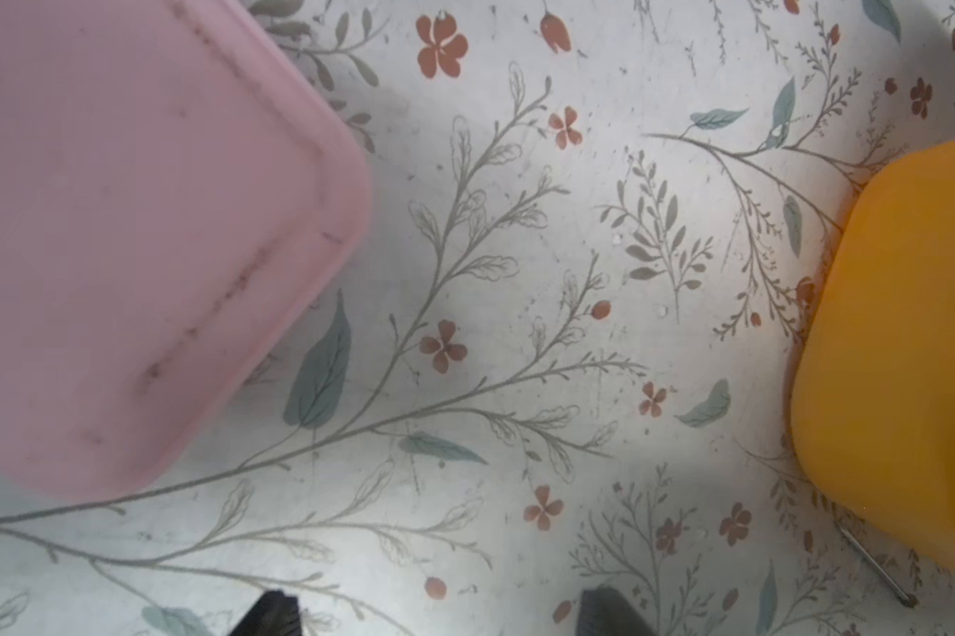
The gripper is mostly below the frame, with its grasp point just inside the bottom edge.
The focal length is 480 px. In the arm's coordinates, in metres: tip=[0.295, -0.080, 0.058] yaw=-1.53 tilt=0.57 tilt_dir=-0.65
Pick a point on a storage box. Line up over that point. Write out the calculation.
Storage box: pixel (937, 360)
Where the gripper would land: (372, 523)
Error right in the picture: about 0.166 m
Error up in the picture: about 0.041 m
Picture right, in the arm's axes = (cos(yaw), sin(yaw)) = (cos(-1.53), sin(-1.53)) = (0.041, -0.999)
Picture up, in the arm's axes = (-sin(yaw), cos(yaw)) = (0.999, 0.041)
Move = error right * picture right + error up * picture up = 0.166 * (0.041, -0.999) + 0.041 * (0.999, 0.041) = (0.048, -0.164) m
Goal = tip + move = (0.295, -0.080) + (0.048, -0.164) = (0.343, -0.244) m
Length of the move = sqrt(0.048^2 + (-0.164)^2) = 0.171 m
Lined up to begin with (within 0.02 m)? 0.171 >= 0.02, so no
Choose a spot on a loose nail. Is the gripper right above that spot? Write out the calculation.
Loose nail: pixel (876, 569)
Where the gripper would land: (372, 523)
Error right in the picture: about 0.245 m
Error up in the picture: about -0.057 m
Picture right, in the arm's axes = (cos(yaw), sin(yaw)) = (cos(-1.53), sin(-1.53)) = (0.041, -0.999)
Picture up, in the arm's axes = (-sin(yaw), cos(yaw)) = (0.999, 0.041)
Move = error right * picture right + error up * picture up = 0.245 * (0.041, -0.999) + (-0.057) * (0.999, 0.041) = (-0.047, -0.247) m
Goal = tip + move = (0.295, -0.080) + (-0.047, -0.247) = (0.248, -0.327) m
Length of the move = sqrt((-0.047)^2 + (-0.247)^2) = 0.251 m
Lined up (within 0.02 m)? 0.251 >= 0.02, so no
